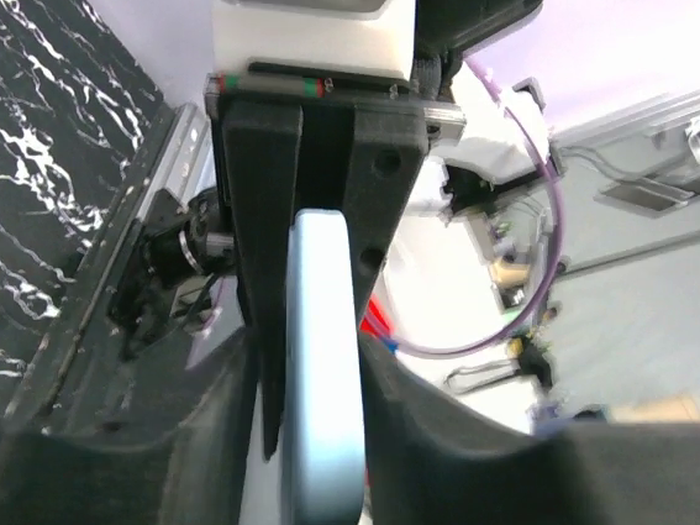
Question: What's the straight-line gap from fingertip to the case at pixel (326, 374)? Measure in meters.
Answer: The fingertips are 0.058 meters from the case at pixel (326, 374).

